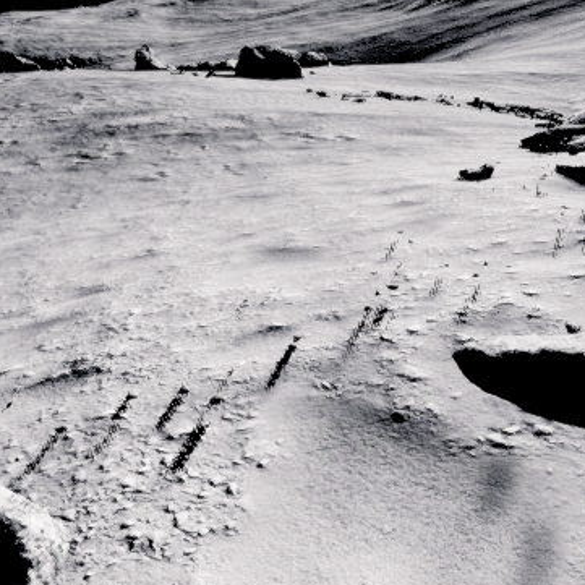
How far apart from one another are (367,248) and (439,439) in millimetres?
3482

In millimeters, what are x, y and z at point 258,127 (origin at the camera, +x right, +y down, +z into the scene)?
(-1139, -6175, 20103)

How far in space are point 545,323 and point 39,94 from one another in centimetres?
4061

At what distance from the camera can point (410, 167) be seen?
1050 cm

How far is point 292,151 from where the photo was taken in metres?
15.5

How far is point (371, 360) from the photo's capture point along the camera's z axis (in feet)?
9.10

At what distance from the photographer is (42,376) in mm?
3810

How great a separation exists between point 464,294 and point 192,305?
7.82 ft

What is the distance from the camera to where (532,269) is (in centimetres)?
357

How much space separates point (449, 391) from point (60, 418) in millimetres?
2068

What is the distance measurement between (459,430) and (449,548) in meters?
0.59

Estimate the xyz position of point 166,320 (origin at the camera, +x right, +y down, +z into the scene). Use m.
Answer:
(-0.98, 0.23, 4.37)

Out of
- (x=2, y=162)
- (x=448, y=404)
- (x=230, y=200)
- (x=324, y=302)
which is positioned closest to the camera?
(x=448, y=404)

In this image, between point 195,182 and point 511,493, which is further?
point 195,182

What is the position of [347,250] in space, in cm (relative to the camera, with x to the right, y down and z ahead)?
(62, -45, 557)

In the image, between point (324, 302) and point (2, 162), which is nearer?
point (324, 302)

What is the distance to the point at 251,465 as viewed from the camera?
2237mm

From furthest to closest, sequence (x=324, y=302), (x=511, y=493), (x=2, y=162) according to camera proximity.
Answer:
1. (x=2, y=162)
2. (x=324, y=302)
3. (x=511, y=493)

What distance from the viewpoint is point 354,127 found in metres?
18.7

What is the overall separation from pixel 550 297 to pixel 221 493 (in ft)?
7.29

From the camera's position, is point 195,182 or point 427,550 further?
point 195,182

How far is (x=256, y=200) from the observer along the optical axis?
980 centimetres

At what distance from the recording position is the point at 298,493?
6.71ft
